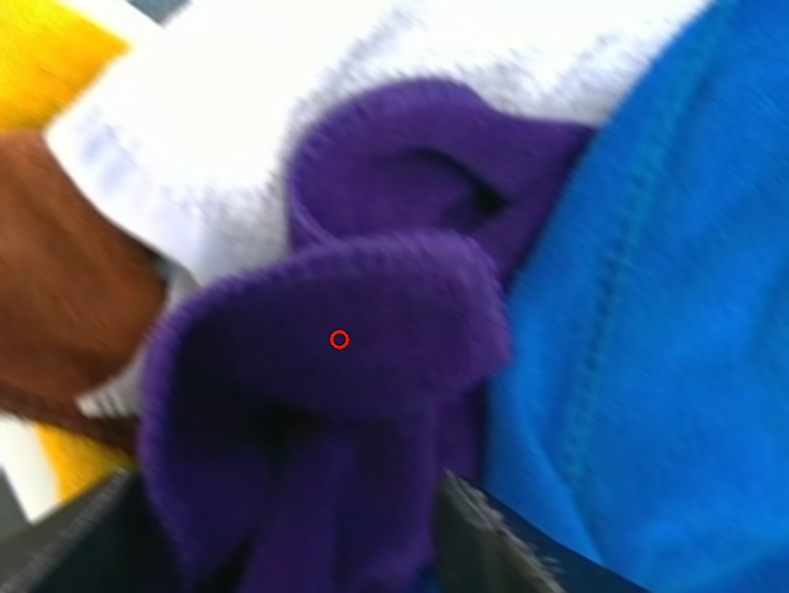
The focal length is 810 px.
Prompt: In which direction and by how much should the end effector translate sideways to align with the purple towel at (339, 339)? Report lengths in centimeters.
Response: My estimate is 0.9cm right.

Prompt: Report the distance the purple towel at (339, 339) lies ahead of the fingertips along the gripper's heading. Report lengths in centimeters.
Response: That'd be 0.8cm.

